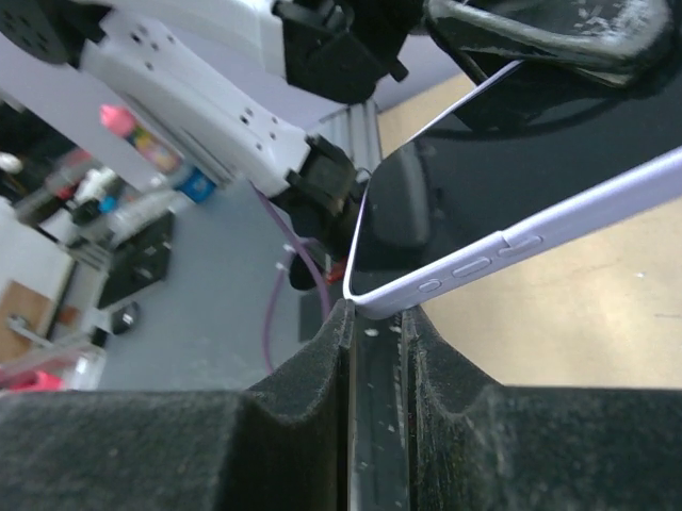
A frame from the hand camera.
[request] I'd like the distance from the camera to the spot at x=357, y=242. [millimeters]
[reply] 172 millimeters or so.
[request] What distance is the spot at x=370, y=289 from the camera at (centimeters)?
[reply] Somewhere near 14.6 centimeters.
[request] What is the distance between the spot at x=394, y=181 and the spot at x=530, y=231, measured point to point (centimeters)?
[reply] It's about 7.4 centimeters.
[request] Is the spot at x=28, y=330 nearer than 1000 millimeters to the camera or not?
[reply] no
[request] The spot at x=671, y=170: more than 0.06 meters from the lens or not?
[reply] yes
